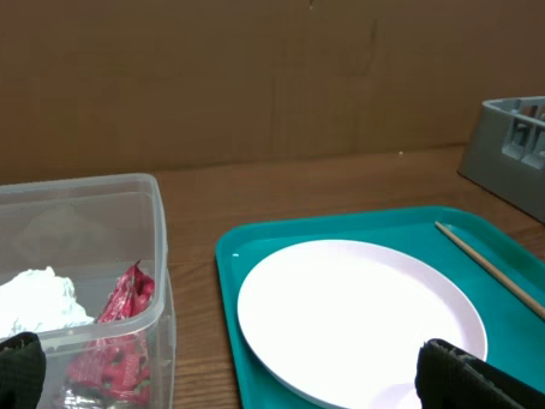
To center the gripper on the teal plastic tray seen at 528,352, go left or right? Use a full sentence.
The lateral correction needed for the teal plastic tray seen at 528,352 is to the right.
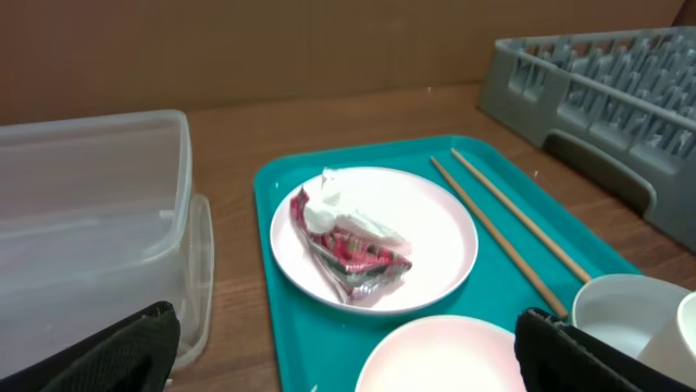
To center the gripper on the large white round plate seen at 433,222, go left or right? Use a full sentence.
The lateral correction needed for the large white round plate seen at 433,222 is to the right.
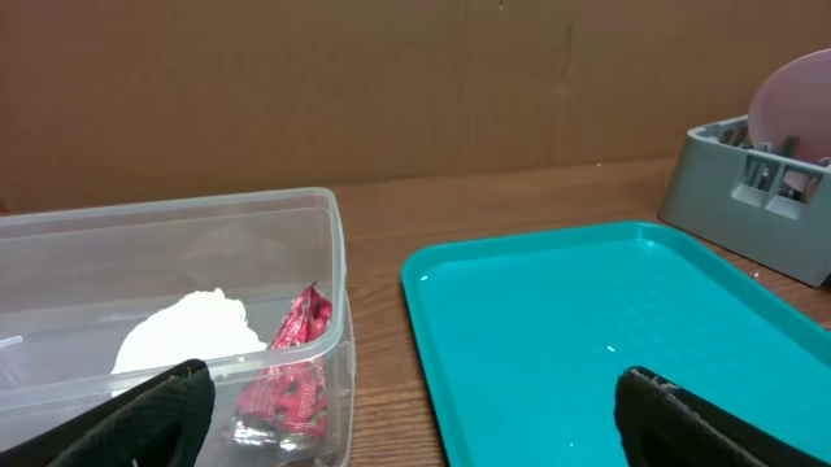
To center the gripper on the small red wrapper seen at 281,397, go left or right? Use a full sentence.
The lateral correction needed for the small red wrapper seen at 281,397 is to the left.
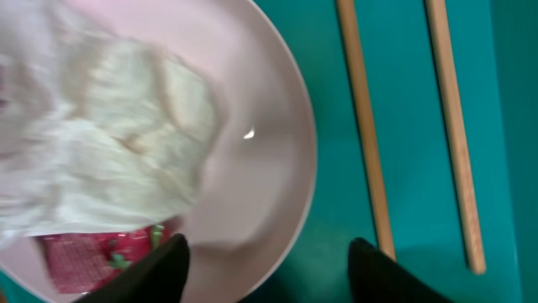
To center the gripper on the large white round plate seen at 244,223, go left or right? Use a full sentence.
The lateral correction needed for the large white round plate seen at 244,223 is to the left.
